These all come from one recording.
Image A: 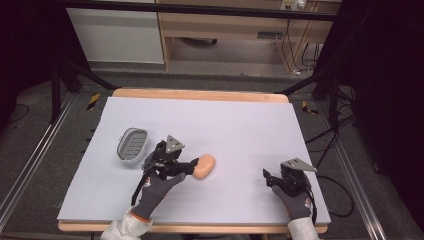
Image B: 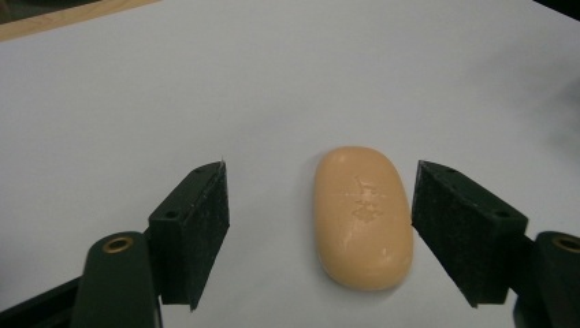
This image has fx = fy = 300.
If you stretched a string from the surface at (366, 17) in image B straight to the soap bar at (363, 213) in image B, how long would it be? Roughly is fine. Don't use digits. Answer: twenty-six centimetres
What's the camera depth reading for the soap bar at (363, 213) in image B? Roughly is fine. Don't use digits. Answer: seventeen centimetres
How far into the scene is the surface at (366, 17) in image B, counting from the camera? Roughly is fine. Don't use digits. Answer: thirty-three centimetres
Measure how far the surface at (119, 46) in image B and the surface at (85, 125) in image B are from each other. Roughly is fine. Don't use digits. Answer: ten centimetres
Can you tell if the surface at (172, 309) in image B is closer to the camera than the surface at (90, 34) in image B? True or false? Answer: true
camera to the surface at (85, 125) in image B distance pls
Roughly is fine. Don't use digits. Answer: twenty-three centimetres
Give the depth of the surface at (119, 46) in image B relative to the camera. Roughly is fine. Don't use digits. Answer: twenty-eight centimetres
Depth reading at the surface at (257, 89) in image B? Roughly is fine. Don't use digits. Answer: twenty-five centimetres
